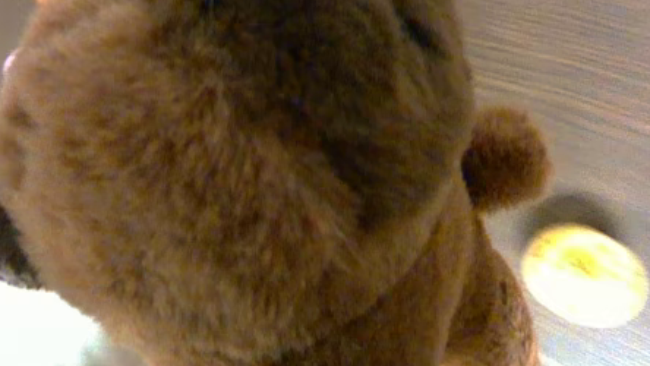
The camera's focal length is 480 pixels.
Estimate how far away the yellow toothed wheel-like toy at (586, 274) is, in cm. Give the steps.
True span ≈ 5.3 cm
Endpoints: (565, 318), (606, 236)
Span in the image = √((606 − 565)² + (318 − 236)²) = 92 px
Distance = focal length × true span ÷ span in the image = 480 × 5.3 ÷ 92 = 27.7 cm
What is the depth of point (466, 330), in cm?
9.7
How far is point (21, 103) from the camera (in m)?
0.069
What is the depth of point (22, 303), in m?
0.512
